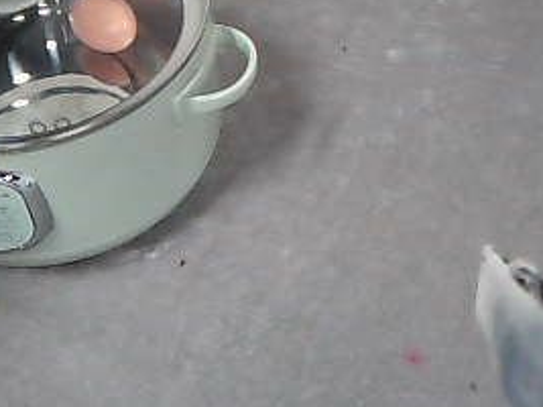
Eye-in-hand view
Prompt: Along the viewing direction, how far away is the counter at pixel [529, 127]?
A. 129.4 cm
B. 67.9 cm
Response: B

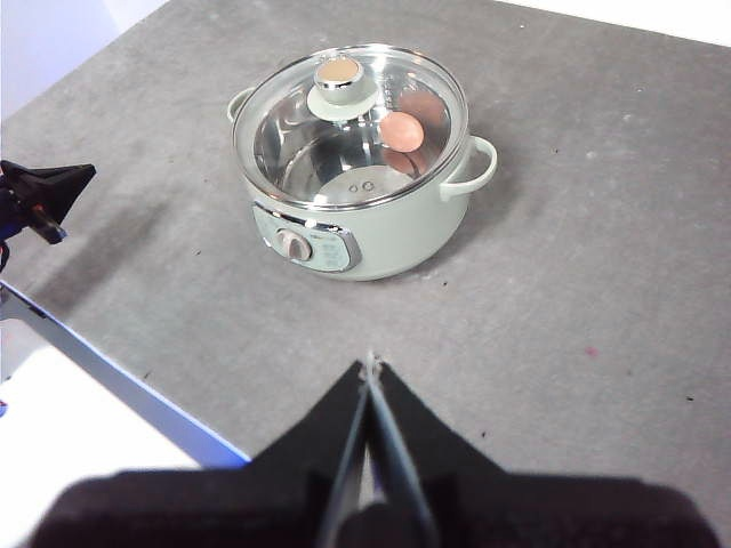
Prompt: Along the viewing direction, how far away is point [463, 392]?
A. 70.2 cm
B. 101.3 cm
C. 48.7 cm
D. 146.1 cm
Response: C

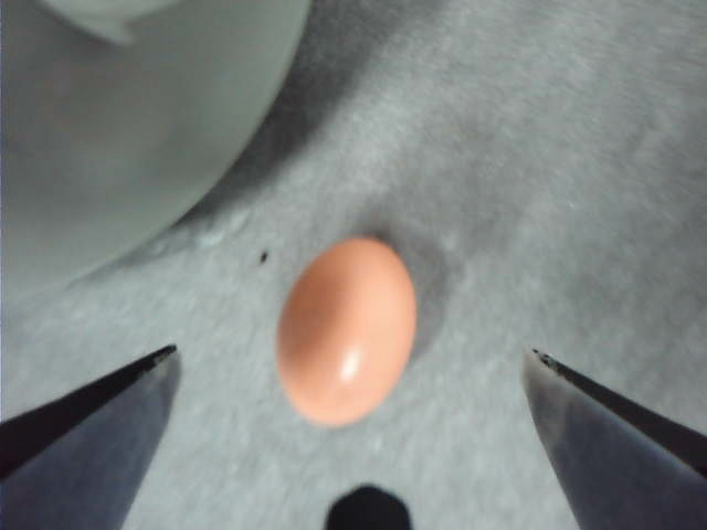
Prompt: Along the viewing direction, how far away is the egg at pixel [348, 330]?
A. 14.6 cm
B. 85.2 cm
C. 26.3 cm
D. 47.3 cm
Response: A

